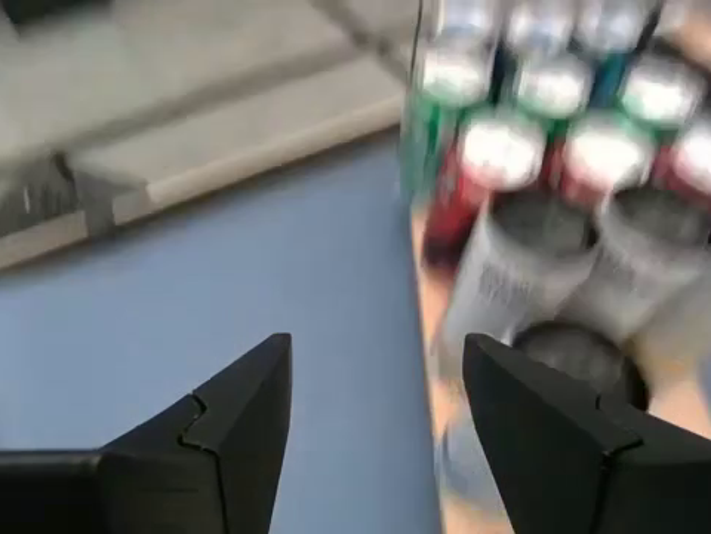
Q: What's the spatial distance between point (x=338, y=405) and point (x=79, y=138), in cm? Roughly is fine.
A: 172 cm or so.
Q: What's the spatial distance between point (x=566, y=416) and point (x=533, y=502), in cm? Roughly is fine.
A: 2 cm or so.
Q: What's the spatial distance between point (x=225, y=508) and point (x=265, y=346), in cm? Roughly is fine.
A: 4 cm or so.
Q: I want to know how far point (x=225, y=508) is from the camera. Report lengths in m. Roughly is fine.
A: 0.06 m, roughly.
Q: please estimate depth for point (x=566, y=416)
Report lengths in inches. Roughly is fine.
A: I'd say 3 in.
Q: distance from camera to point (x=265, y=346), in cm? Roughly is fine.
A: It's 10 cm away.
